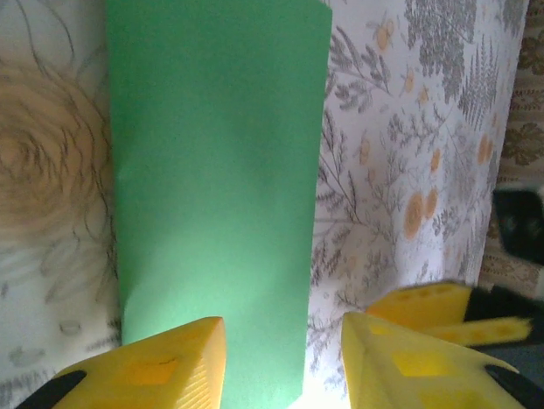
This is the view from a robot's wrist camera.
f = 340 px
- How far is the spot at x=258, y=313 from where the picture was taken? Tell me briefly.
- 5.8 inches.
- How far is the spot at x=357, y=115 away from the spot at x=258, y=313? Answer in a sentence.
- I get 4.4 inches.
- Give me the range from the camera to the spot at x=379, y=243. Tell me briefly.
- Approximately 9.1 inches.
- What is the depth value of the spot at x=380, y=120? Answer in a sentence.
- I'd say 7.9 inches.
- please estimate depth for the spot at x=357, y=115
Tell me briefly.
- 7.1 inches from the camera.
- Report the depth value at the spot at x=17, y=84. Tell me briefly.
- Estimated at 2.9 inches.
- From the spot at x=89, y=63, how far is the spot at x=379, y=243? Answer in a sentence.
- That's roughly 7.8 inches.
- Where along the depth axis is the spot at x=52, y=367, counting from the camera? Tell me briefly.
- Maybe 3.5 inches.
